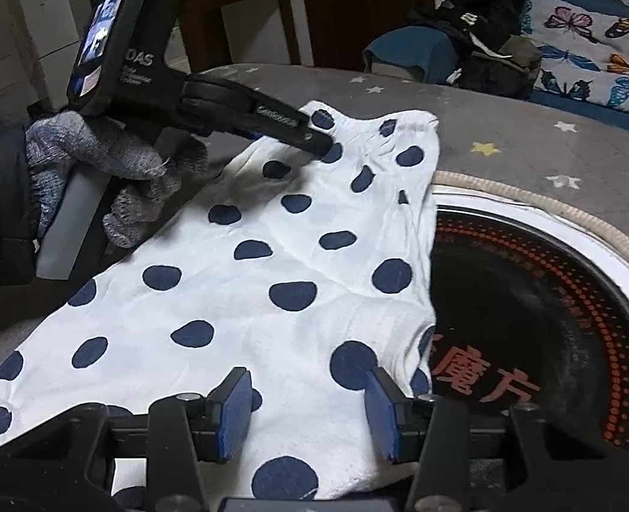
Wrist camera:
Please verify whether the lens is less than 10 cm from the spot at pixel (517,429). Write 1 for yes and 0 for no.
1
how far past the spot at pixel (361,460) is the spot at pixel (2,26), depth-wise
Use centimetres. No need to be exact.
304
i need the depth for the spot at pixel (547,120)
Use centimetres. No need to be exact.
37
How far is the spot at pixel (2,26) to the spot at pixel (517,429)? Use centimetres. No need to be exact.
500
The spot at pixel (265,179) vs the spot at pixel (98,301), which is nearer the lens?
spot at pixel (98,301)
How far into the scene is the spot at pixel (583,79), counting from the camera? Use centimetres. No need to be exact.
125
